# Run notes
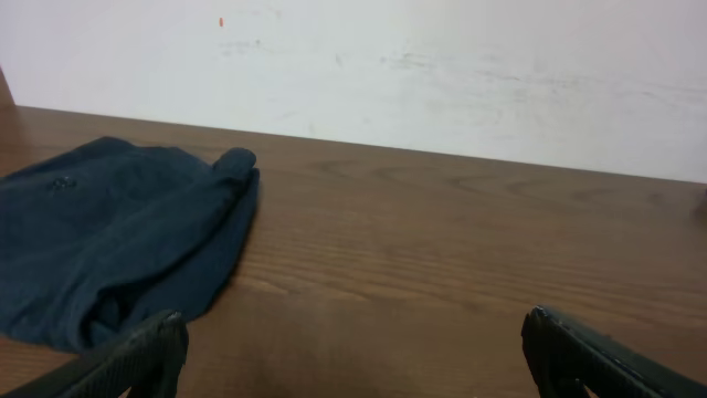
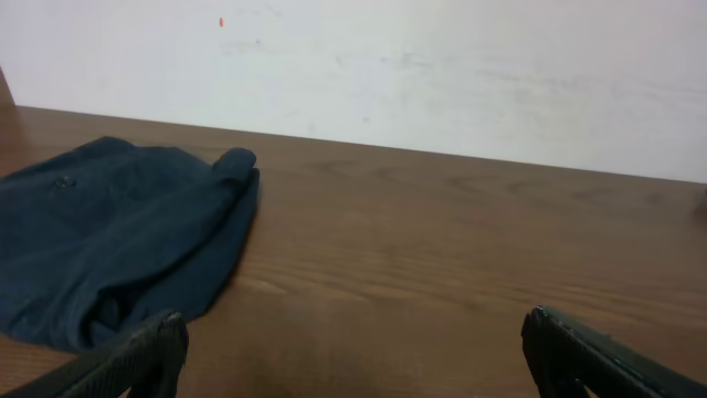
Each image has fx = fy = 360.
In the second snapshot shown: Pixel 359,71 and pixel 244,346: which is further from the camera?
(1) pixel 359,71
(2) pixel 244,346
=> 1
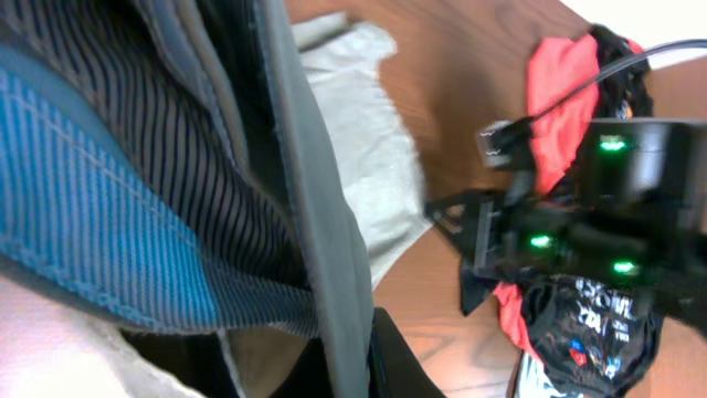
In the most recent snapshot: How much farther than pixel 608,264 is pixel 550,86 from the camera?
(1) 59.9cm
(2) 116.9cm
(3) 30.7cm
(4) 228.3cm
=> 3
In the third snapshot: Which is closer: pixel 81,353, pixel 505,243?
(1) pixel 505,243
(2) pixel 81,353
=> 2
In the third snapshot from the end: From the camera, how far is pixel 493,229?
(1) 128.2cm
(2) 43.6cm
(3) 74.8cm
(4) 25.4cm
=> 2
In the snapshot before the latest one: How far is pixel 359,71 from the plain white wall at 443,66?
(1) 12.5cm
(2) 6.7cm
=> 1
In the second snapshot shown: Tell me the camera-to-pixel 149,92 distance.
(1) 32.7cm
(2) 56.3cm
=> 2
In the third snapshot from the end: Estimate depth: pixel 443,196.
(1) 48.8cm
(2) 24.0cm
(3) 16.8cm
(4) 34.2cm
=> 1
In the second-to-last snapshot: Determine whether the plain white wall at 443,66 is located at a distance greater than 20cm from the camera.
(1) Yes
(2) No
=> 1
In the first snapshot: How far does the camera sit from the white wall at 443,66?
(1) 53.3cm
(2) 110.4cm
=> 1
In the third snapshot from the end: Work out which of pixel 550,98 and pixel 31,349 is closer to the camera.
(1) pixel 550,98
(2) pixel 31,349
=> 2
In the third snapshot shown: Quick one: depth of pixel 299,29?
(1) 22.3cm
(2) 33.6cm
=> 2
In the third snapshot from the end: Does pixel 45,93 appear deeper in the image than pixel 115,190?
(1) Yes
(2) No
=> 1
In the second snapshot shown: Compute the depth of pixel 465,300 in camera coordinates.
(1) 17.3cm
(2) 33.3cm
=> 2
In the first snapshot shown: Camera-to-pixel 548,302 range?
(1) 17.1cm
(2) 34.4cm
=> 2
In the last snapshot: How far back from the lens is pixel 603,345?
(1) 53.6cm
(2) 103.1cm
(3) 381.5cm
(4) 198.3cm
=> 1
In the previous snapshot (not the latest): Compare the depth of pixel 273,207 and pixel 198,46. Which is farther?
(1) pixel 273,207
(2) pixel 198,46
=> 2
